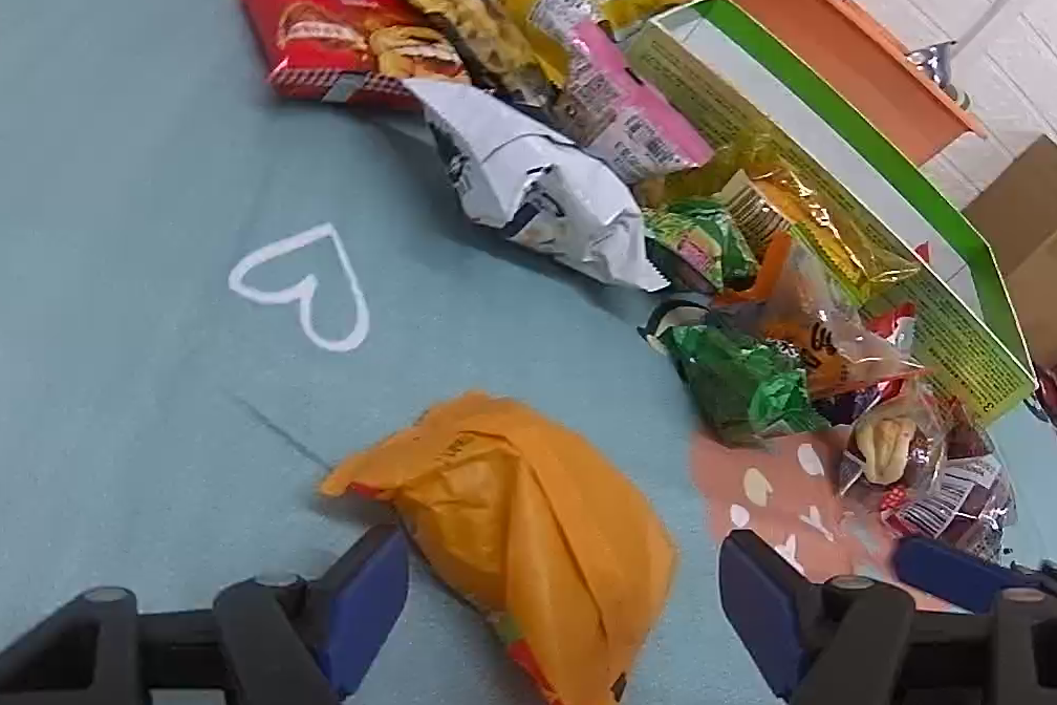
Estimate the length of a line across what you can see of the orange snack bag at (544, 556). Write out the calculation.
Physical size ≈ 7.3 cm
Edges: (413, 423), (639, 653)
Apparent size = √((639 − 413)² + (653 − 423)²) = 322 px
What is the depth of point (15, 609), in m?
0.117
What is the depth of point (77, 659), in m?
0.077
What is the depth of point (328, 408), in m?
0.193
